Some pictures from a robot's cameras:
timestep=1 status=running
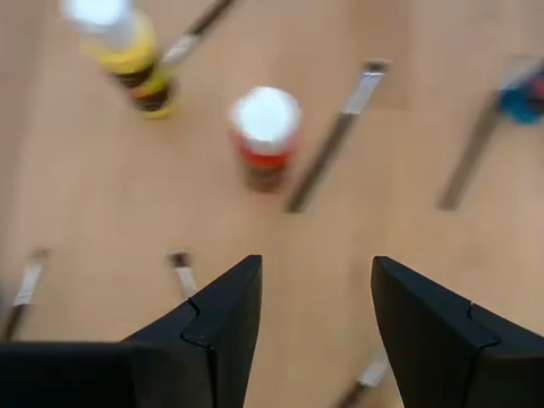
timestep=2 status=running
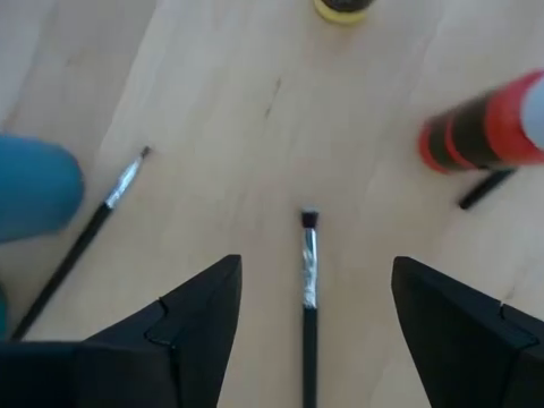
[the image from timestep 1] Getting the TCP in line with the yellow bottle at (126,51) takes 9.1 centimeters left and 6.7 centimeters up.
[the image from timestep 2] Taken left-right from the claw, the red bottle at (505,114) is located 6.6 centimeters right.
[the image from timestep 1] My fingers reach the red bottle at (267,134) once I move 1.7 centimeters left, 3.0 centimeters up and 7.0 centimeters forward.
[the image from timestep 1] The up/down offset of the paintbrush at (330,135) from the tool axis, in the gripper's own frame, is 1.3 centimeters up.
